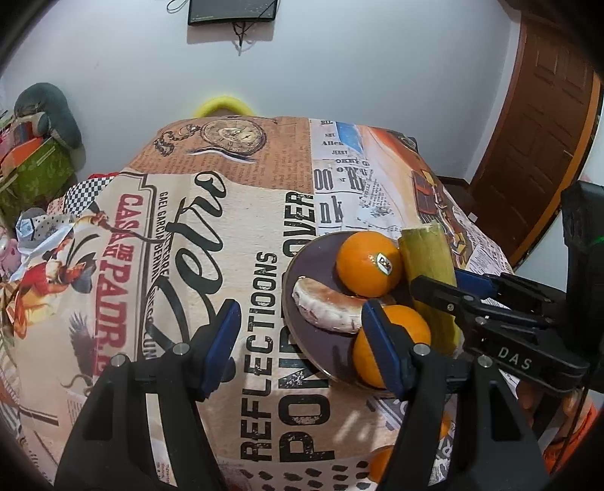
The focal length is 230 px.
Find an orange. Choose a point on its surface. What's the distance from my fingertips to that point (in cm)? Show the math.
Where the fingertips would meet: at (302, 304), depth ≈ 13.1 cm
Orange: at (368, 261), depth ≈ 19.9 cm
Ahead = object depth - fingertip depth = 19.9 - 13.1 = 6.8 cm
Right of the fingertips ≈ 5.8 cm
Down from the fingertips ≈ -1.9 cm
Total distance = sqrt(ahead^2 + right^2 + down^2) = sqrt(6.8^2 + 5.8^2 + (-1.9)^2) = 9.1 cm
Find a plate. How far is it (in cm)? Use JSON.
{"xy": [328, 350], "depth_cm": 17.4}
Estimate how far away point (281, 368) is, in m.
0.174
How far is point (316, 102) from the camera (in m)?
1.095
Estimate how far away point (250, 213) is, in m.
0.297
